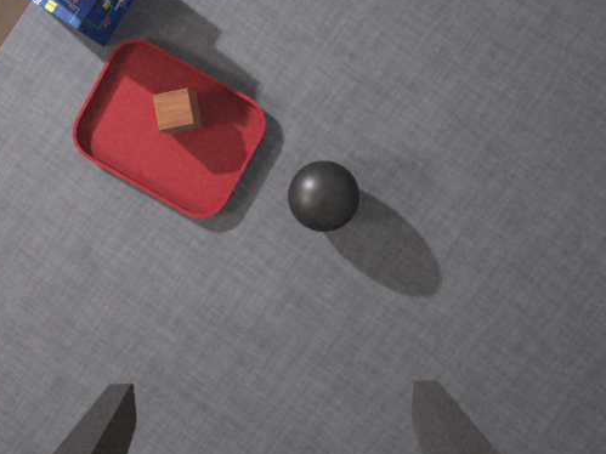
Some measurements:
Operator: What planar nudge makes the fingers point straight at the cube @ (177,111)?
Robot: Left 8.8 cm, then up 3.7 cm
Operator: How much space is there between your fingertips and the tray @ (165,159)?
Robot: 37.5 cm
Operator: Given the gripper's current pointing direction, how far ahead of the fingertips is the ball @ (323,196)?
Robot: 28.1 cm
